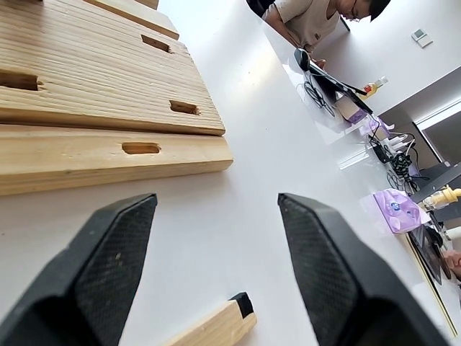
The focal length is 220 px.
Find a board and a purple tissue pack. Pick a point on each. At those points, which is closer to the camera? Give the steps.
Board: pixel (42, 158), depth ≈ 11.9 cm
Purple tissue pack: pixel (400, 212), depth ≈ 57.9 cm
Comparison: 11.9 < 57.9
Closer to the camera: board
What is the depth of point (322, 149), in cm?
52.0
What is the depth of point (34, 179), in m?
0.117
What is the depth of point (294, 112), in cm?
51.6
